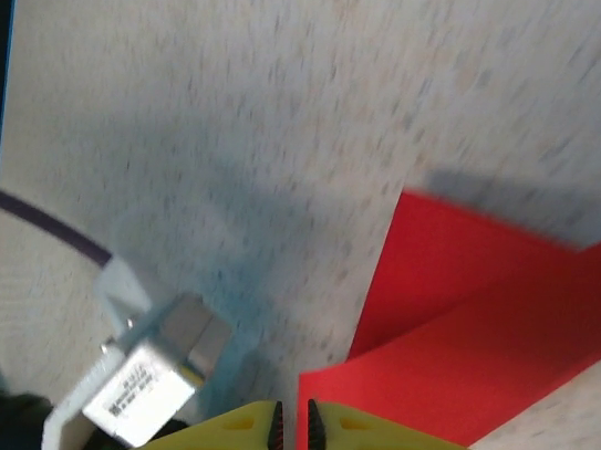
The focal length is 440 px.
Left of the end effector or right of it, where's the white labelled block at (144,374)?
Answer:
With respect to the fingers, the white labelled block at (144,374) is located on the left.
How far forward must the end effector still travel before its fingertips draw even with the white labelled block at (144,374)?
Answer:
The remaining forward travel before the fingers are even with the white labelled block at (144,374) is 3.5 cm.
